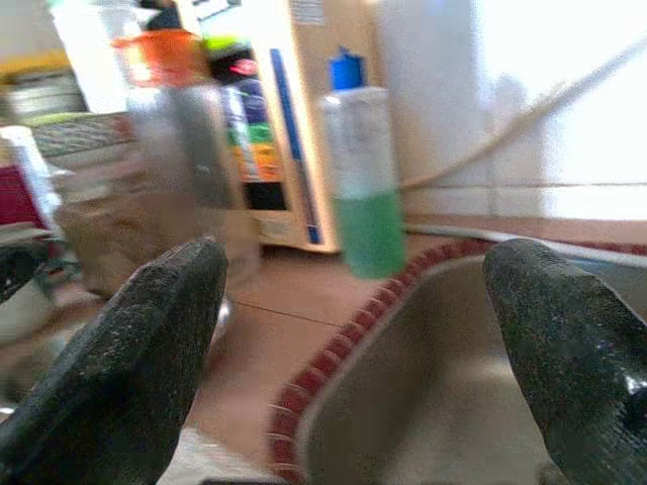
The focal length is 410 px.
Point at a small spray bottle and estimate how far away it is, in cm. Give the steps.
Pixel: (356, 108)
Opposite edges: (347, 51), (373, 277)
Apparent size = sqrt((373 - 347)^2 + (277 - 51)^2) = 227 px
Actual size: about 20.1 cm
Depth = focal length * actual size / apparent size = 410 * 20.1 / 227 = 36.3 cm
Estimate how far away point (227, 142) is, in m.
0.423
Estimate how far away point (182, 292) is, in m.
0.073
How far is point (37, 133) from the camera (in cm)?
38.8
